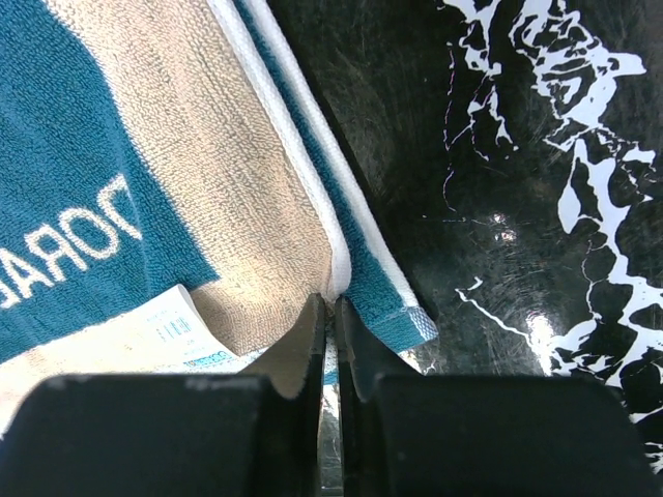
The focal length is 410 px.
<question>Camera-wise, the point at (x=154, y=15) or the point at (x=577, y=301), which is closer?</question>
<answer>the point at (x=154, y=15)</answer>
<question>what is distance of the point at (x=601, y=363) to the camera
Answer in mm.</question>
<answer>155 mm</answer>
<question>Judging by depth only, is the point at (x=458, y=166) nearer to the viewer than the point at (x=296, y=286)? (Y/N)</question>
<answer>Y</answer>
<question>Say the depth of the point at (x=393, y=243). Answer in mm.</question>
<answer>149 mm</answer>
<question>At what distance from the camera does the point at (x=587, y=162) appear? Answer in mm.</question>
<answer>120 mm</answer>
